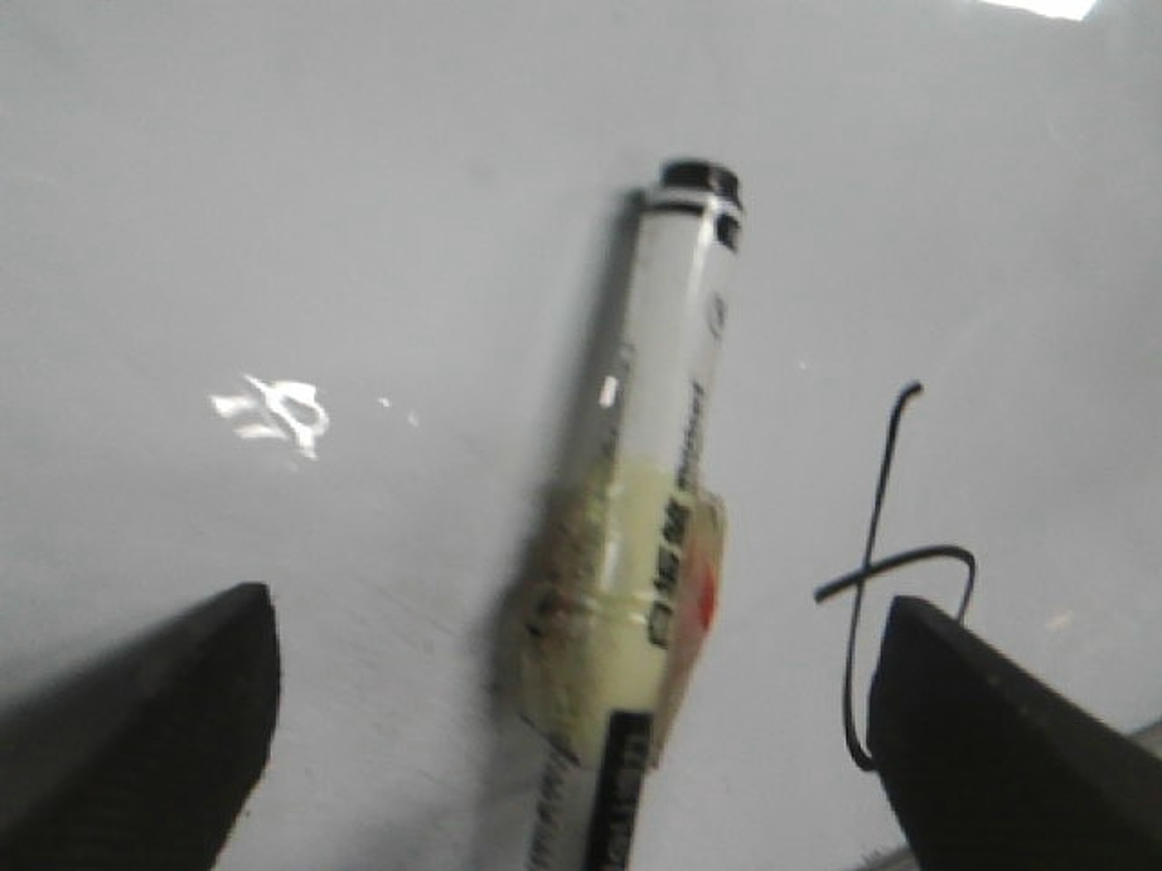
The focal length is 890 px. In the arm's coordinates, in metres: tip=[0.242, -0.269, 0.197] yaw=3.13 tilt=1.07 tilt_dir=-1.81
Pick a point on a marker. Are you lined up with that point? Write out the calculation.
Marker: pixel (672, 456)
Spot straight below the gripper: (471, 744)
Offset right in the image ≈ 0.012 m
Offset up in the image ≈ 0.030 m
Image right, in the arm's axes = (cos(yaw), sin(yaw)) = (cos(3.13), sin(3.13)) = (-1.000, 0.012)
Image up, in the arm's axes = (-sin(yaw), cos(yaw)) = (-0.012, -1.000)
Move = offset right × image right + offset up × image up = 0.012 × (-1.000, 0.012) + 0.030 × (-0.012, -1.000) = (-0.012, -0.030) m
New position = tip + move = (0.242, -0.269) + (-0.012, -0.030) = (0.230, -0.299) m
Distance to move = √((-0.012)² + (-0.030)²) = 0.032 m
Lined up (within 0.02 m)? 0.032 ≥ 0.02, so no
